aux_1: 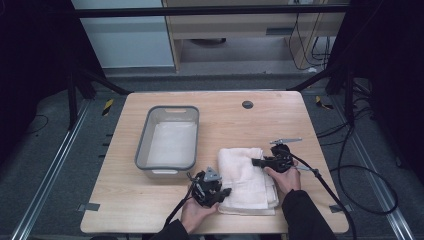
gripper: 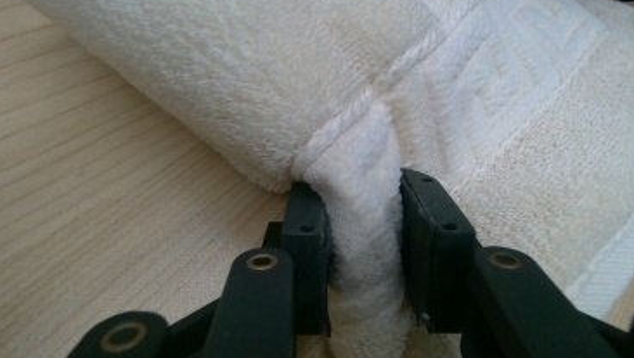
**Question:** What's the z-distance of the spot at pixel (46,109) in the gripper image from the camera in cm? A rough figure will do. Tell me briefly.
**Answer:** About 12 centimeters.

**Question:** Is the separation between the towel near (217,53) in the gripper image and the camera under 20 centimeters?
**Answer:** yes

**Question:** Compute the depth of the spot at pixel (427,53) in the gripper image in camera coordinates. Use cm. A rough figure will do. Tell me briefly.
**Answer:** The depth is 10 centimeters.

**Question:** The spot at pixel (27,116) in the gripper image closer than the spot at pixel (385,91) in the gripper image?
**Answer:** no

